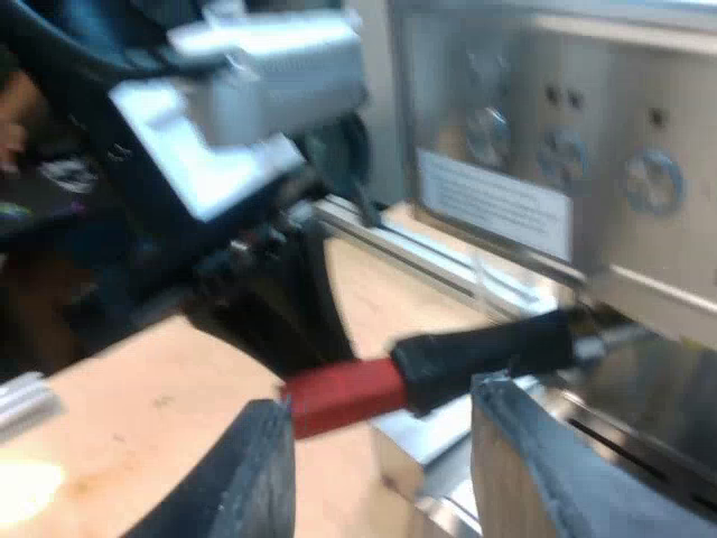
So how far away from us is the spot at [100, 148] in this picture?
Roughly 25.7 cm
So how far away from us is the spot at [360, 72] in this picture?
Roughly 23.0 cm
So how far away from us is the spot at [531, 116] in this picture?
Roughly 22.4 cm
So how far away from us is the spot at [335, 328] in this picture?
Roughly 28.5 cm
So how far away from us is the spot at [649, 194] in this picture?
Roughly 20.5 cm
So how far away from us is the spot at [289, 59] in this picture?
Roughly 21.0 cm
